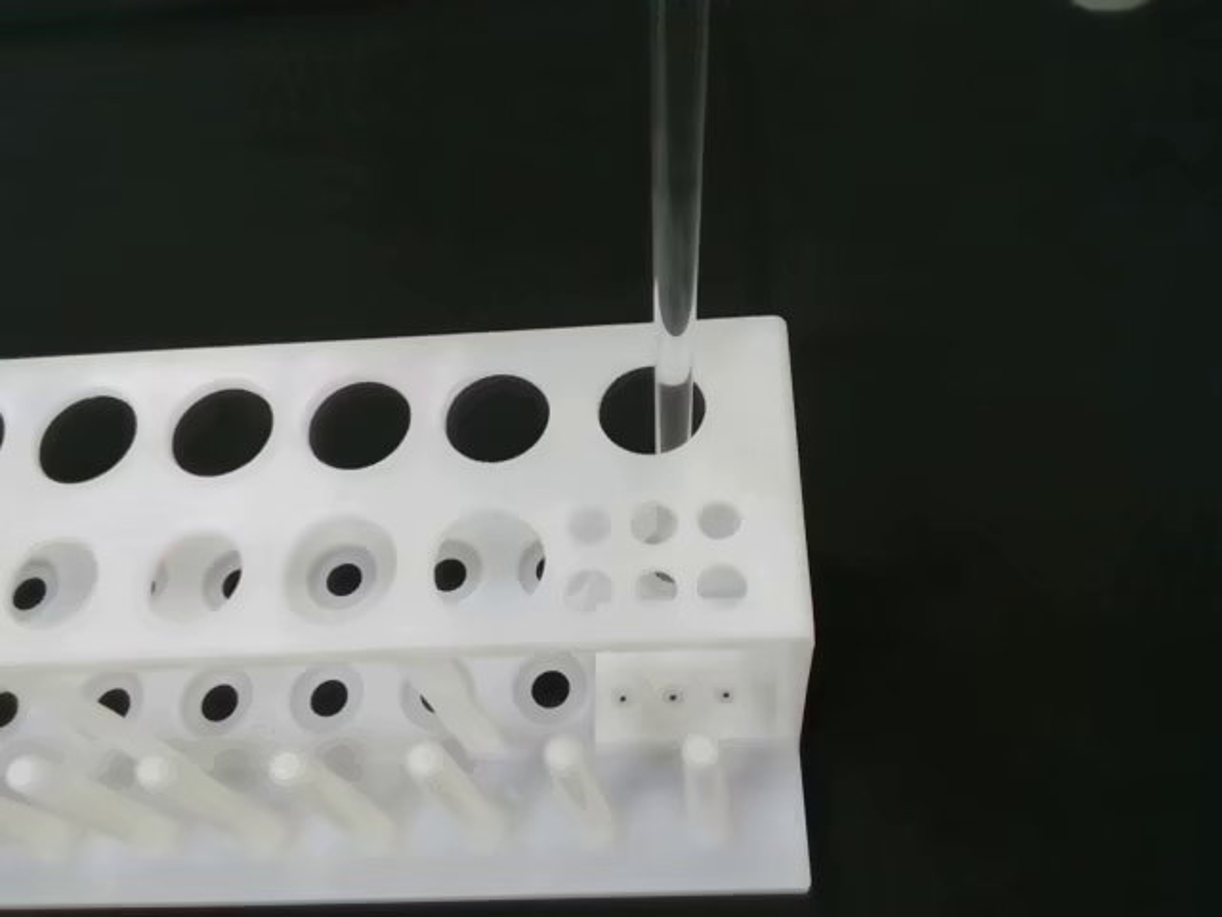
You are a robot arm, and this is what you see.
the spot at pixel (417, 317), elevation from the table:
0 mm
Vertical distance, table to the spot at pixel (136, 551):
88 mm
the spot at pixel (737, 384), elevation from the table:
89 mm
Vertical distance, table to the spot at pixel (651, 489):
89 mm
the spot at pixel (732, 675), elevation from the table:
18 mm
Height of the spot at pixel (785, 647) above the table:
85 mm
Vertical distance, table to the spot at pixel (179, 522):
88 mm
